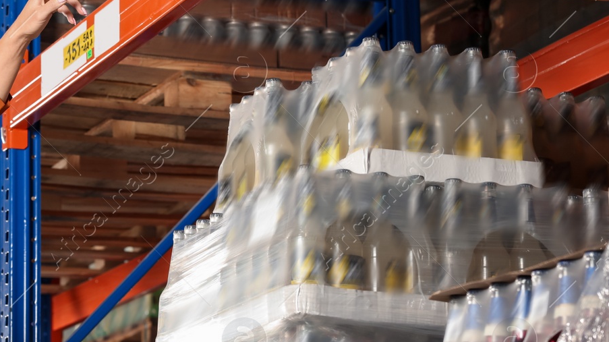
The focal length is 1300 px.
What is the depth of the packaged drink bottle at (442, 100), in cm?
291.0
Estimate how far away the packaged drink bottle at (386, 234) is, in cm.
263.7
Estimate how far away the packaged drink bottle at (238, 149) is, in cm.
312.7
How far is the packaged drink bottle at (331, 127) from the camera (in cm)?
293.0
